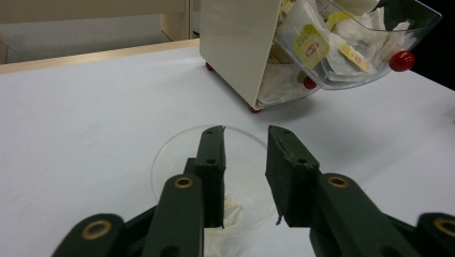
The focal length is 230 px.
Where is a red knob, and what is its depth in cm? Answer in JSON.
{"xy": [401, 61], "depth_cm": 19.2}
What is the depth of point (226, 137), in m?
0.28
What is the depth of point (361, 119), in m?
0.34
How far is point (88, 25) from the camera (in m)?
2.02
